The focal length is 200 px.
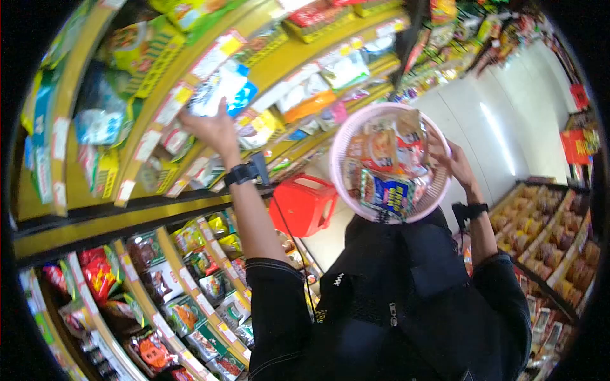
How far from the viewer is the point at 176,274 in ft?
1.82

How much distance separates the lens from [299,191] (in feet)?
3.40

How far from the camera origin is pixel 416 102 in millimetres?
1079

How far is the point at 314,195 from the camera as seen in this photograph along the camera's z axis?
1.03 metres

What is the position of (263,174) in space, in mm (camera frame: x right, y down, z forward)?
(-91, -51, 409)

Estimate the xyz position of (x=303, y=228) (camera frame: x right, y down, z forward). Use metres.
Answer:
(-0.017, 0.168, 1.068)

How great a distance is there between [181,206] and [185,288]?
20.95 inches

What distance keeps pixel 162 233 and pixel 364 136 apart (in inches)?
30.75

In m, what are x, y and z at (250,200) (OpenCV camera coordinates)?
(-0.107, 0.004, 0.363)

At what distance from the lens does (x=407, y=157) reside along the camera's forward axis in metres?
0.42

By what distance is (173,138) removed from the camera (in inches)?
16.06

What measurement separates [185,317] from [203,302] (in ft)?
0.31

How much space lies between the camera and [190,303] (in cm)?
52.6

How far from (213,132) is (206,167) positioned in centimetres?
36.7

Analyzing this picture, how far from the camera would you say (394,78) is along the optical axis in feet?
2.11

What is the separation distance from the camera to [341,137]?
49.8cm
